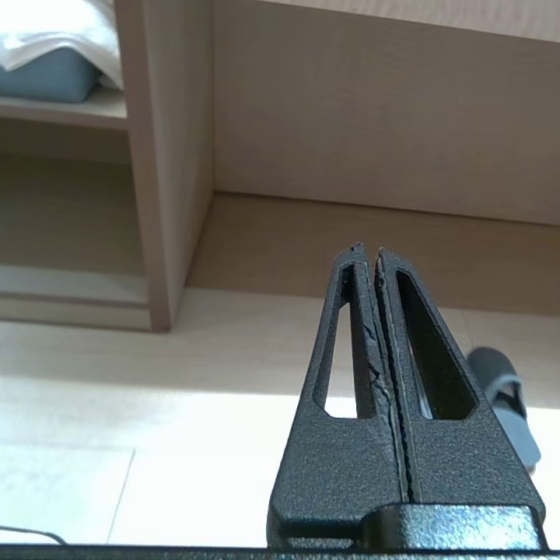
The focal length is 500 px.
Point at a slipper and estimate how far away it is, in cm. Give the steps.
Pixel: (491, 366)
Edge pixels: (480, 347), (540, 456)
Size in the image = sqrt((540 - 480)**2 + (456 - 347)**2) = 124 px
True size ~ 22.9 cm
Depth = focal length * true size / size in the image = 500 * 22.9 / 124 = 92.3 cm
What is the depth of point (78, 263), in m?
0.97
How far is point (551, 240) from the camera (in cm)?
138.8
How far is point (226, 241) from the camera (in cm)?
119.8
